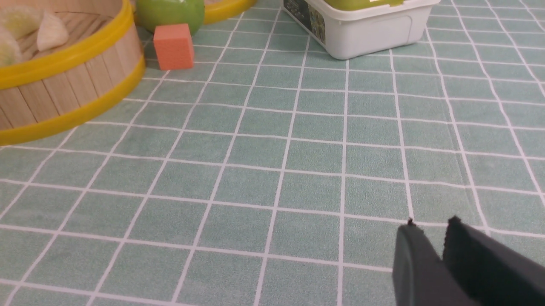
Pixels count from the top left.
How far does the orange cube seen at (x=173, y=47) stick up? approximately 3.7 cm
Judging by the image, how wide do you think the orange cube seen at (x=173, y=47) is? approximately 4.0 cm
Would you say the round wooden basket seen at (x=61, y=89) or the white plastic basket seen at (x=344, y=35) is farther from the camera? the white plastic basket
